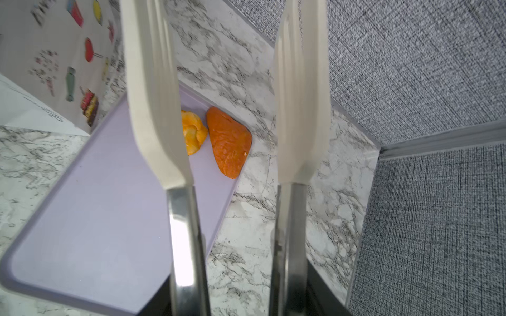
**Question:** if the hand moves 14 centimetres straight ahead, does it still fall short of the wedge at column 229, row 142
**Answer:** Yes

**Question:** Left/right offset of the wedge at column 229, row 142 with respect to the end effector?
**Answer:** 2.7 centimetres to the left

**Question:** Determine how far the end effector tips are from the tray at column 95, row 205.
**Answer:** Around 31.5 centimetres

